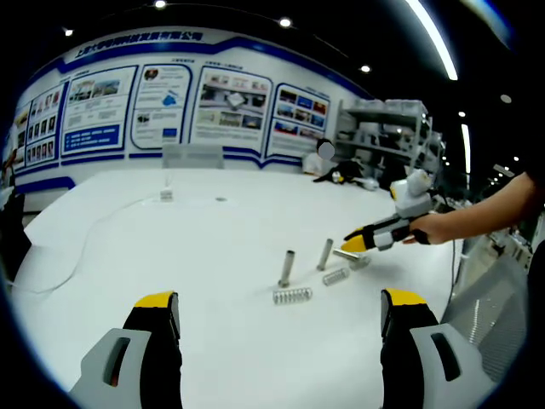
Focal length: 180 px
Checking: how far is the pins at <288, 267> from my camera right now? I need it in cm. Round it. Say it as you would aloud.
=> Twenty-four centimetres.
distance camera the spot at pixel <130, 155>
I need it in cm. Round it. Say it as you would aloud.
=> One hundred fifty-four centimetres.
Range to the spot at pixel <180, 99>? I need it in cm. Round it. Say it as you would aloud.
=> One hundred fifty-eight centimetres.
How far into the scene is the spot at pixel <187, 221>, counting from the camera? I need it in cm. Round it. Say it as you would aloud.
=> Thirty-seven centimetres.
Estimate the real-world distance between the spot at pixel <187, 221> and the pins at <288, 267>. I need it in cm. Round it. Say it as you would aloud.
=> Twenty-six centimetres.
From the camera, how far is the spot at pixel <385, 244>? I need it in cm. Round it. Say it as you would aloud.
=> Twenty-six centimetres.
Compare the depth of the spot at pixel <130, 269> and the spot at pixel <224, 330>; which is closer to the camera?
=> The spot at pixel <224, 330>.
Roughly how far is the spot at pixel <224, 330> from the spot at pixel <130, 155> in the actual scene? I need it in cm. Round it. Say it as you would aloud.
=> Two hundred thirty centimetres.
